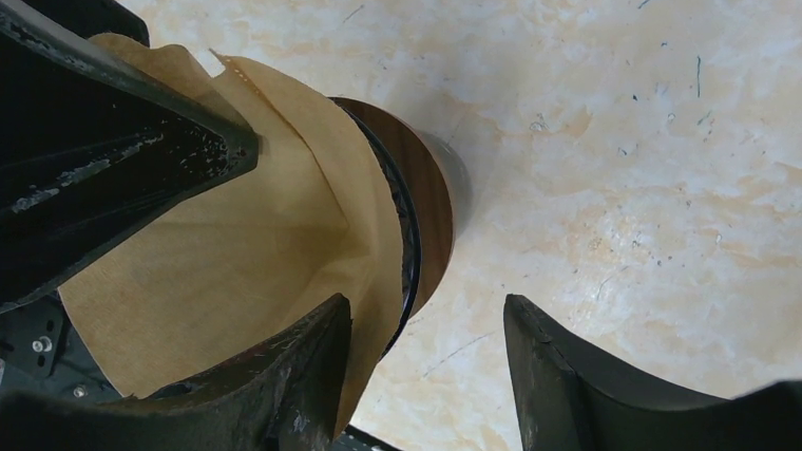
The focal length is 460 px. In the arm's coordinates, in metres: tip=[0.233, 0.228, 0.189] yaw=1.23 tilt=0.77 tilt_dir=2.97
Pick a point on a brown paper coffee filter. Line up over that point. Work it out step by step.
Brown paper coffee filter: pixel (284, 240)
Spot straight below the gripper: (474, 240)
Offset right in the image ≈ -0.052 m
Offset up in the image ≈ 0.018 m
Image right, in the arm's axes = (cos(yaw), sin(yaw)) = (cos(1.23), sin(1.23)) = (0.334, 0.942)
Image up, in the arm's axes = (-sin(yaw), cos(yaw)) = (-0.942, 0.334)
Move = offset right × image right + offset up × image up = -0.052 × (0.334, 0.942) + 0.018 × (-0.942, 0.334) = (-0.034, -0.043) m
New position = tip + move = (0.233, 0.228) + (-0.034, -0.043) = (0.199, 0.185) m
Distance to move = √((-0.034)² + (-0.043)²) = 0.055 m
Lined up to begin with (within 0.02 m)? 0.055 ≥ 0.02, so no
